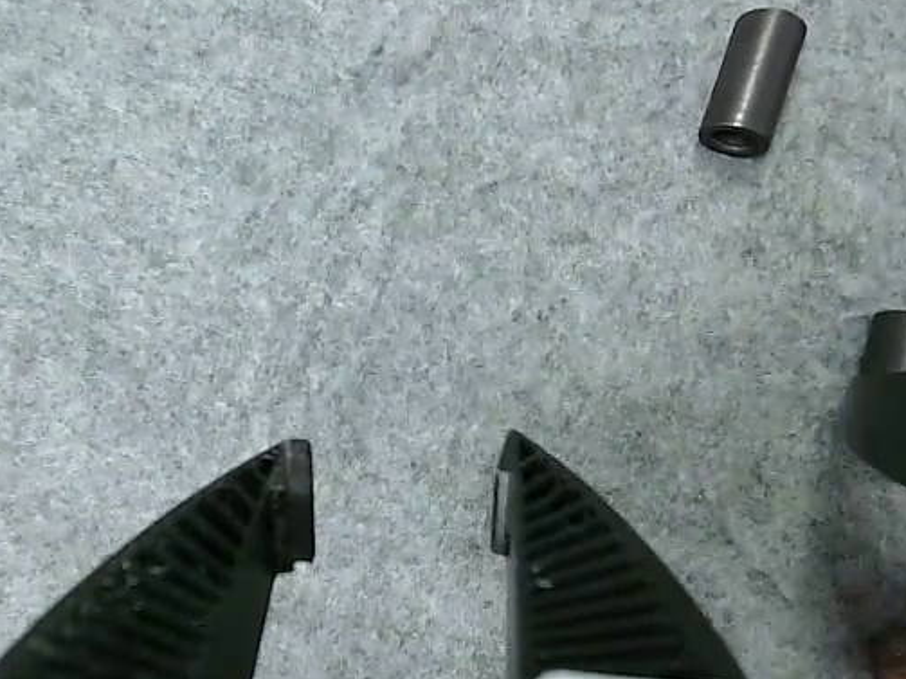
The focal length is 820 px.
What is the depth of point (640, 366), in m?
0.197
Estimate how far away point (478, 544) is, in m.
0.194
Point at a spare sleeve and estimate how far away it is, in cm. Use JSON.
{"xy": [753, 78], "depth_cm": 19.0}
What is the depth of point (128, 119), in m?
0.206
